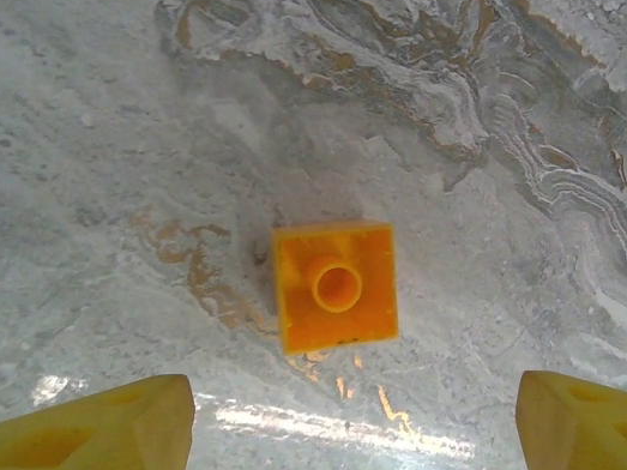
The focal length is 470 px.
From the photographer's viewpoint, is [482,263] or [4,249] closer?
[4,249]

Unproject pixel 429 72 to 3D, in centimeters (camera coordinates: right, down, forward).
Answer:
(3.7, -5.1, 14.4)

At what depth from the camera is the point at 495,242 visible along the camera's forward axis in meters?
0.155

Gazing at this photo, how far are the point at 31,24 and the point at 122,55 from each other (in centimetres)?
2.3

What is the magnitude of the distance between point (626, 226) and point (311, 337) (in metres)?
0.124

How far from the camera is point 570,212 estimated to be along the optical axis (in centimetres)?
15.8

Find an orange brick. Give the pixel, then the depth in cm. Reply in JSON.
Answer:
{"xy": [336, 285], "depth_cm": 12.9}

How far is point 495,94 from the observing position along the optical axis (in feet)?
0.487

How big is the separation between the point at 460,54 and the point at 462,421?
123mm

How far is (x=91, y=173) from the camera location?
13.2 centimetres

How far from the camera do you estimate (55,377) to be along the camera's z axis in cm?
13.7

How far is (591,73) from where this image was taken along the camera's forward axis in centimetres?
15.3

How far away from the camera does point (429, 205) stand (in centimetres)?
14.9

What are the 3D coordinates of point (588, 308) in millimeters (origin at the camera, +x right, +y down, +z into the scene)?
(100, 27, 164)

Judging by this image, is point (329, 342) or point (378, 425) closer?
point (329, 342)

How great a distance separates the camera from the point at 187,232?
0.138m

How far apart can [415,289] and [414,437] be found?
2.01 inches
